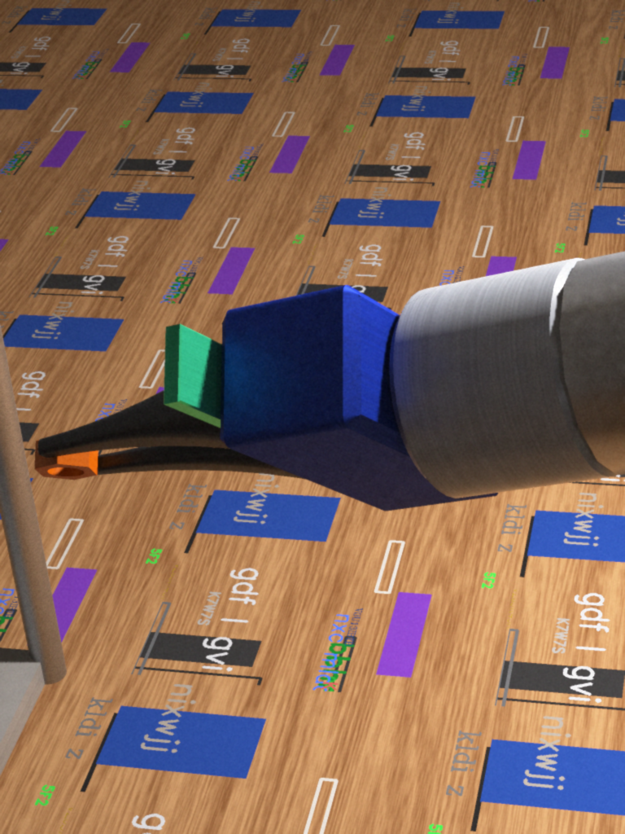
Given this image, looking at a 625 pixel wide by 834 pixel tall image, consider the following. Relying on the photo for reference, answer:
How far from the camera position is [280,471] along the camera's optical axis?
62.4cm

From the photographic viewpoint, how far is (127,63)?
1.71 meters

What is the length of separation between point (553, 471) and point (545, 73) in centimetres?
113.3

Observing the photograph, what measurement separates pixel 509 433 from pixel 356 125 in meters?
1.06

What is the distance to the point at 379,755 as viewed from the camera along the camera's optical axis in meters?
0.94

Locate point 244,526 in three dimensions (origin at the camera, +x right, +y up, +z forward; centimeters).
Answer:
(-4.0, -6.4, 110.4)

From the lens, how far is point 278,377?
1.800ft

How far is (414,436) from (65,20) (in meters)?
1.35

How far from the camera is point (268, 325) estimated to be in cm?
55.5

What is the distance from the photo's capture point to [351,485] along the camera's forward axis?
59.7 centimetres

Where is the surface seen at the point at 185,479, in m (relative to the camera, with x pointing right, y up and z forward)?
(-0.078, -0.038, 1.150)

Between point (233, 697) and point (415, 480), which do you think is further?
point (233, 697)

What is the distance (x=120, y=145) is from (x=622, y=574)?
0.69 meters

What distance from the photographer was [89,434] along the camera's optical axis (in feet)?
2.03

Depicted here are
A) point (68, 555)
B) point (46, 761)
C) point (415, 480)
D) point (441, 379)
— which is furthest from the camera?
point (68, 555)

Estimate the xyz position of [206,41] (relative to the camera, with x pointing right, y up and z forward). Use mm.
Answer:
(-98, 347, 1743)

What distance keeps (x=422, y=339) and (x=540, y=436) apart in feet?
0.15

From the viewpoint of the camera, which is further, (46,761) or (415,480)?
(46,761)

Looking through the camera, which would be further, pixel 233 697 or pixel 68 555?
pixel 68 555

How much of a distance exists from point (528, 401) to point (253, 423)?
0.08m

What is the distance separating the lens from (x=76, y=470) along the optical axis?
25.79 inches

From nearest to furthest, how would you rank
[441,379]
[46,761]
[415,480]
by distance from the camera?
[441,379]
[415,480]
[46,761]

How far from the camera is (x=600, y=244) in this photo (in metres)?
1.36
